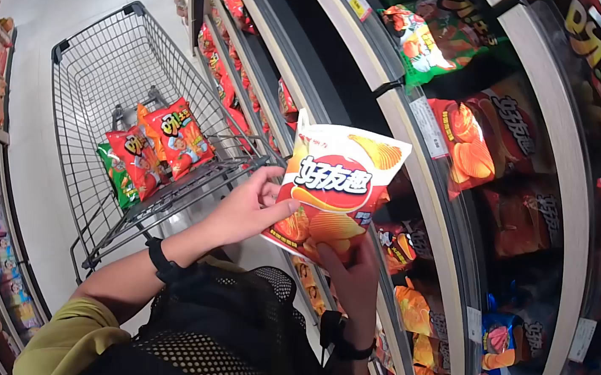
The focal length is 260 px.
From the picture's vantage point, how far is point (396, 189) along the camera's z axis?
638mm

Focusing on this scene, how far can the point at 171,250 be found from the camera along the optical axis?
301mm

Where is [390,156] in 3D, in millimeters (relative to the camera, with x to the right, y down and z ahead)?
(117, -40, 324)

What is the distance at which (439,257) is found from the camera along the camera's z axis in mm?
391

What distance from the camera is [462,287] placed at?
38.6 cm

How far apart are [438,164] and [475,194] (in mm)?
127

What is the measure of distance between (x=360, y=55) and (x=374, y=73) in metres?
0.039

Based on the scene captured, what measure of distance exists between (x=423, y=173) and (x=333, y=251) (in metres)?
0.182

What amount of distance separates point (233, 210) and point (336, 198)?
0.135 m

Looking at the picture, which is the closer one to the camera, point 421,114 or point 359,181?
point 359,181

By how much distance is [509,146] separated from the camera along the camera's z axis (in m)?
0.297

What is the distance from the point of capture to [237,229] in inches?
12.89

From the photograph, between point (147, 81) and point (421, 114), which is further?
point (147, 81)

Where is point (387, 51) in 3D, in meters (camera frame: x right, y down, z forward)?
(0.151, -0.225, 0.378)

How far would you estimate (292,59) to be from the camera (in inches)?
23.80

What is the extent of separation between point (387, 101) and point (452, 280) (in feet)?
1.055

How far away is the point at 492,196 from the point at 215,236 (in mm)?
496

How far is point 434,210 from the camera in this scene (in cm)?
37.7

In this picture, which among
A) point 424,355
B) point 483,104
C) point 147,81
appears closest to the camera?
point 483,104

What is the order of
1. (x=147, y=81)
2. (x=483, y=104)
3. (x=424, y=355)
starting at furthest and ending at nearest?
(x=147, y=81)
(x=424, y=355)
(x=483, y=104)

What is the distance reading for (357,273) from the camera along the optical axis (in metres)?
0.345

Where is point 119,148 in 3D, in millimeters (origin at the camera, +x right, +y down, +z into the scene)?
(-512, -110, 612)

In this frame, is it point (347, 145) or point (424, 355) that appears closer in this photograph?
point (347, 145)
